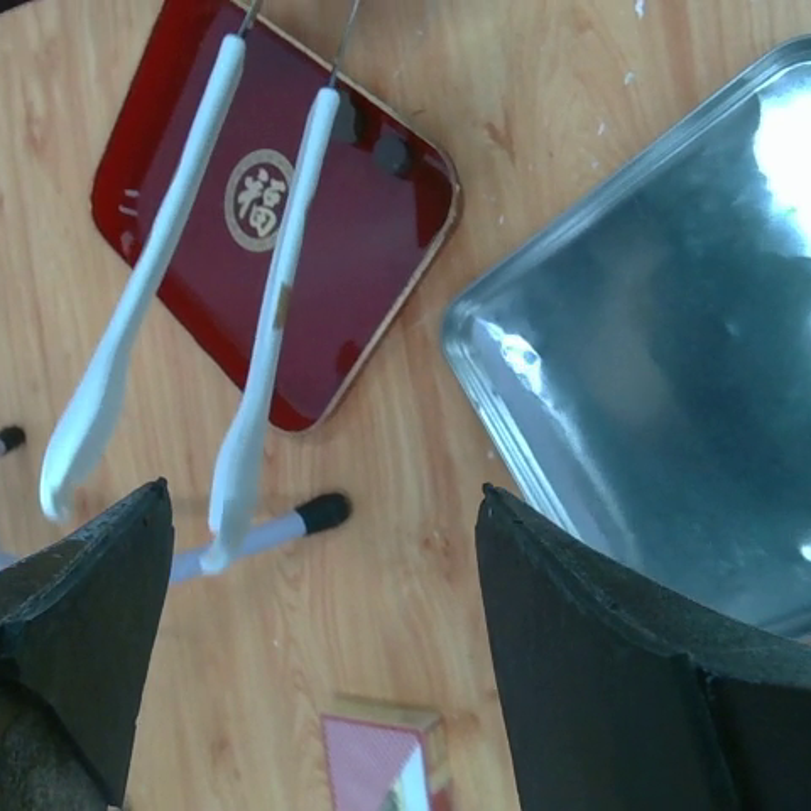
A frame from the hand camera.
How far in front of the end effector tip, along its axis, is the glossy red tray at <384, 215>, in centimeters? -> About 22 centimeters along the axis.
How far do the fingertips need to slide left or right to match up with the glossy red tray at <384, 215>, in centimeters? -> 3 centimeters to the right, approximately.
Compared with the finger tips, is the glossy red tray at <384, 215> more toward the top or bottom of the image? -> The glossy red tray at <384, 215> is nearer the top of the image than the finger tips.
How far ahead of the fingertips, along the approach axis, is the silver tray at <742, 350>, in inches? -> Something like 4 inches.
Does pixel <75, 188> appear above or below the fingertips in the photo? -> Pixel <75, 188> appears above the fingertips in the photo.
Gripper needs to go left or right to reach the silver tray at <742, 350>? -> I'm going with right.
